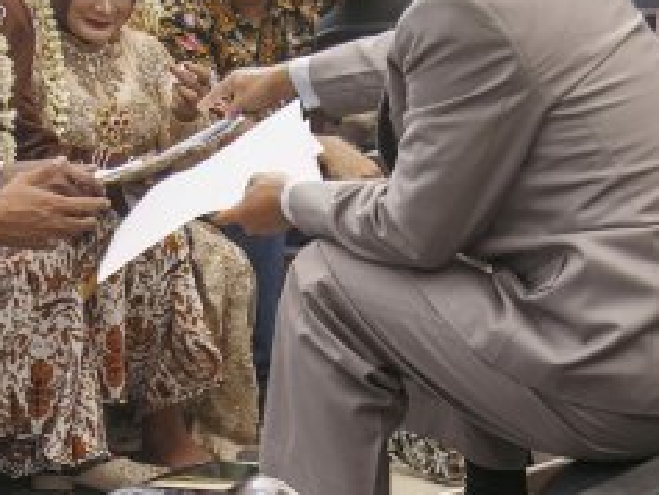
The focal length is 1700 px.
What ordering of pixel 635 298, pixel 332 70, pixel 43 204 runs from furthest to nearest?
pixel 332 70 > pixel 43 204 > pixel 635 298

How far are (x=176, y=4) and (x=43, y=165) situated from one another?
65.5 inches

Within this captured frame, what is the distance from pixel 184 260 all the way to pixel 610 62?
138 cm

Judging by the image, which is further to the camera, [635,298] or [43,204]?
[43,204]

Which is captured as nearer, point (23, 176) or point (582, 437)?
point (582, 437)

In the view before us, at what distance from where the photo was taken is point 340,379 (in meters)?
2.21

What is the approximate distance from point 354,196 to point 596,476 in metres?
0.48

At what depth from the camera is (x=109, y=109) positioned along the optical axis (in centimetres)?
364

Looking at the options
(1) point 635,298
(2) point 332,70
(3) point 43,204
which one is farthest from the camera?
(2) point 332,70

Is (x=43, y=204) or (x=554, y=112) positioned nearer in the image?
(x=554, y=112)

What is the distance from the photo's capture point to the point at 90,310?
3.14 metres

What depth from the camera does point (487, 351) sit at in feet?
6.97

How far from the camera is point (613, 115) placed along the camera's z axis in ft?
7.00

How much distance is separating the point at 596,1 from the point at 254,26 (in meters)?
2.13

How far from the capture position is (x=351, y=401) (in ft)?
7.21

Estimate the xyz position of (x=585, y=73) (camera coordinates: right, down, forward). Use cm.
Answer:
(32, -22, 213)

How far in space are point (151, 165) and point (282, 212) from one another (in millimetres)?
361

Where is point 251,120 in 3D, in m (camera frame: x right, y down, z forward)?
(-0.16, -0.25, 3.40)

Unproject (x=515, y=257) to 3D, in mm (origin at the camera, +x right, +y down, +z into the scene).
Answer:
(241, 13, 2209)

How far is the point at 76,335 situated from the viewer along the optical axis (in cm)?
300

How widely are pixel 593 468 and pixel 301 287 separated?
17.5 inches

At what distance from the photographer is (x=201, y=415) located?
3562mm

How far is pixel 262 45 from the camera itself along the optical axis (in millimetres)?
4269
